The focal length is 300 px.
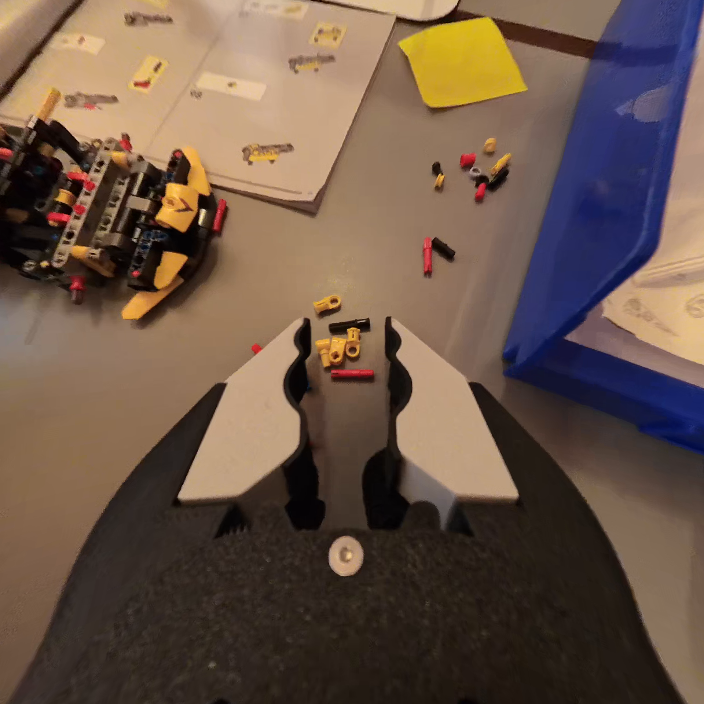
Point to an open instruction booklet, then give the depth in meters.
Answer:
(247, 95), 0.221 meters

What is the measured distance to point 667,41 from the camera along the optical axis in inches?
3.84

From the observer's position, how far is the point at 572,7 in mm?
241

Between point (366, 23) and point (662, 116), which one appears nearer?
point (662, 116)

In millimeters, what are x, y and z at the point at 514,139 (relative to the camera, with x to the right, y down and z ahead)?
(114, -150, 208)

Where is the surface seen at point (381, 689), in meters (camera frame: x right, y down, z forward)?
(0.004, 0.042, 0.037)

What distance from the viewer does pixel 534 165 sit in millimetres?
202

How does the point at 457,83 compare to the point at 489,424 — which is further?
the point at 457,83

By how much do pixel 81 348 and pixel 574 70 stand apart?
1.289 feet

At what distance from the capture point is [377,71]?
227 millimetres

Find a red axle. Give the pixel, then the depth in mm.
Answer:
[352,374], 162 mm

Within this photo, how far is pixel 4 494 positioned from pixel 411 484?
8.47 inches

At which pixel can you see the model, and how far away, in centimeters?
(110,217), 17.4 centimeters

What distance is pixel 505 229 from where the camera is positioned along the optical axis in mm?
189

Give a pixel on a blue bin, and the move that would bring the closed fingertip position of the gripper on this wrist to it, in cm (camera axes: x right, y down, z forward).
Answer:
(609, 190), offset (8.8, -3.9, -5.2)

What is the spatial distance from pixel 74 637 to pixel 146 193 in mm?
203

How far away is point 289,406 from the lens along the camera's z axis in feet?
0.277

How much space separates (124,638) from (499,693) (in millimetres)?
50

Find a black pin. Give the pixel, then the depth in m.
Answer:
(348, 324), 0.170 m

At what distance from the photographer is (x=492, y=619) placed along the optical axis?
4.3cm

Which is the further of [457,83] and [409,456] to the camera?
[457,83]

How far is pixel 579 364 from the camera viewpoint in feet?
0.379
